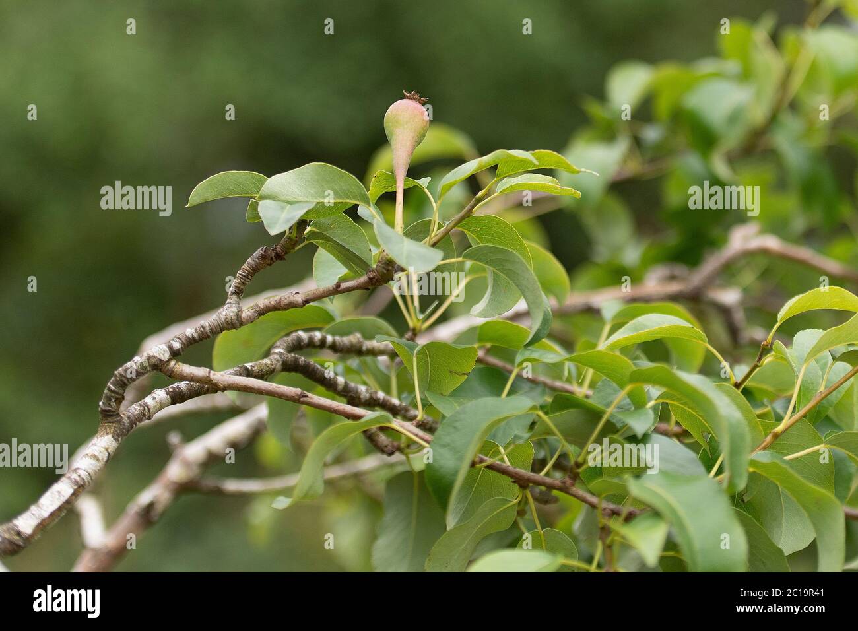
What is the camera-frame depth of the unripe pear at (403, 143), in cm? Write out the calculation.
Edges: (401, 98), (401, 232)
Physical size parallel to the image plane ≈ 5.2 cm
Size in the image = 232 - 98 = 134 px
Focal length ≈ 3640 px
Distance from the camera = focal length * physical size / size in the image = 3640 * 5.2 / 134 = 141.3 cm
